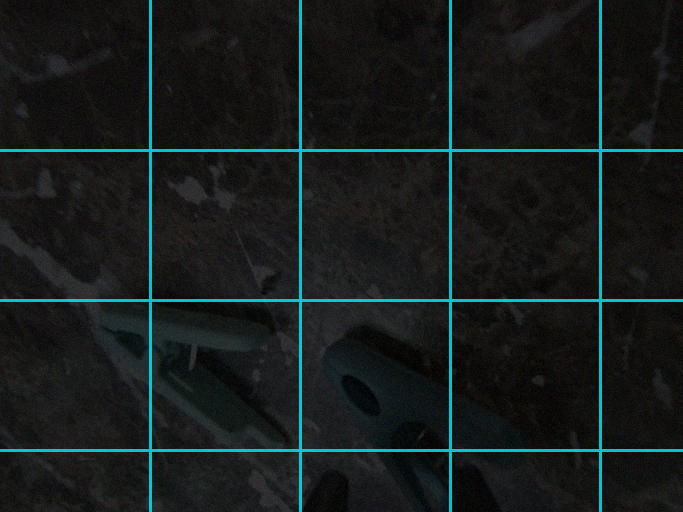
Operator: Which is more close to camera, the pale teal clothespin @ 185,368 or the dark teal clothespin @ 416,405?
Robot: The dark teal clothespin
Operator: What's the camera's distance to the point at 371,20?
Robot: 107 millimetres
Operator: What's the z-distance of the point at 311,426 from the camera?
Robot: 131 millimetres
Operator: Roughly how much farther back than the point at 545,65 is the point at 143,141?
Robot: 50 millimetres
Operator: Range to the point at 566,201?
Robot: 93 millimetres
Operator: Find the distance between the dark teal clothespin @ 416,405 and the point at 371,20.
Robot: 96 millimetres
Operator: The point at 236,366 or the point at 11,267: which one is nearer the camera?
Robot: The point at 236,366
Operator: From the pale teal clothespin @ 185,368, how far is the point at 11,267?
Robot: 91 millimetres
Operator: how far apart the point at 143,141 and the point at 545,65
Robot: 124 millimetres
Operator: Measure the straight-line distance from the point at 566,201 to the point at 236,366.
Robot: 114 millimetres
